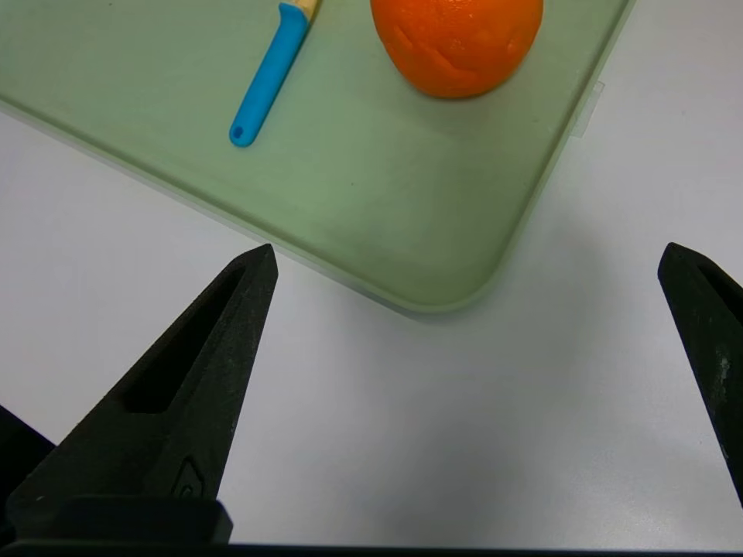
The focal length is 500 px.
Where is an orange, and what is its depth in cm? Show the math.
Position in the image: (458, 41)
Edges: (385, 48), (529, 48)
Apparent span = 529 − 385 = 144 px
Real span ≈ 6.1 cm
Distance = focal length × real span / apparent span = 500 × 6.1 / 144 = 21.2 cm
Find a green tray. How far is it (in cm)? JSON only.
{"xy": [385, 179], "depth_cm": 24.9}
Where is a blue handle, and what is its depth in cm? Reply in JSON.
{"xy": [258, 99], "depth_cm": 26.2}
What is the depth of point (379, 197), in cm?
24.7
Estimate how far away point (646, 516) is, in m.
0.201
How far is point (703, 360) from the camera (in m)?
0.096
